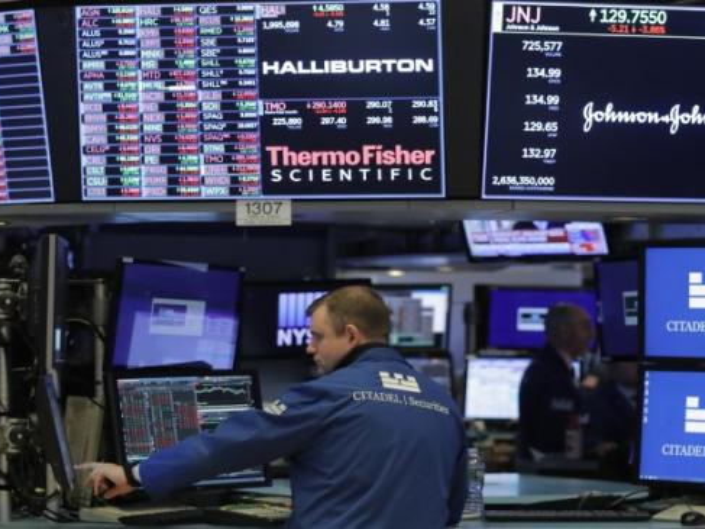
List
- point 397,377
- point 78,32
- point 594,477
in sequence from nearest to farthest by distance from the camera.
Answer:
1. point 397,377
2. point 78,32
3. point 594,477

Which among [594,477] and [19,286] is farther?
[594,477]

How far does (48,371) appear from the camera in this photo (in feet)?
13.1

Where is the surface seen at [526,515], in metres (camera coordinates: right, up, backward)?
(0.52, -0.75, -4.23)

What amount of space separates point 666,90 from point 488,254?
2917 millimetres

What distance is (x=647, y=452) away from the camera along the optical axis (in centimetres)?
440

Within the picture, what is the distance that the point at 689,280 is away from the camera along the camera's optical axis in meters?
4.40

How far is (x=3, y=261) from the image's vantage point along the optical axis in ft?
14.6

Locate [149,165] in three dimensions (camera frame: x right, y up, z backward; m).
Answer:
(-0.62, 0.30, -4.32)

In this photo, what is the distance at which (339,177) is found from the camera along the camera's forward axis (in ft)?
13.9

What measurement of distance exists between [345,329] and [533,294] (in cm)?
603

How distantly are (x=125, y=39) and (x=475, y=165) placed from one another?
113 centimetres

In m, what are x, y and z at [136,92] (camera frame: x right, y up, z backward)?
(-0.66, 0.53, -4.31)

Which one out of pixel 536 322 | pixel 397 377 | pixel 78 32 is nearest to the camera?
pixel 397 377

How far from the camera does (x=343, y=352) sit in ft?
12.2

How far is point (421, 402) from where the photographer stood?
3.66 m

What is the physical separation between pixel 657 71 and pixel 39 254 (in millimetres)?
1916

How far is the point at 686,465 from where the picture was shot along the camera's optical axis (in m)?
4.35

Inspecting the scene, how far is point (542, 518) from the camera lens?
13.7 ft

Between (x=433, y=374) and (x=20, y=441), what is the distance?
5.60m

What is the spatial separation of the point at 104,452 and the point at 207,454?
890mm

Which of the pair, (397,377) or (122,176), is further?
(122,176)

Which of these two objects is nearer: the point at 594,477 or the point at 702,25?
the point at 702,25
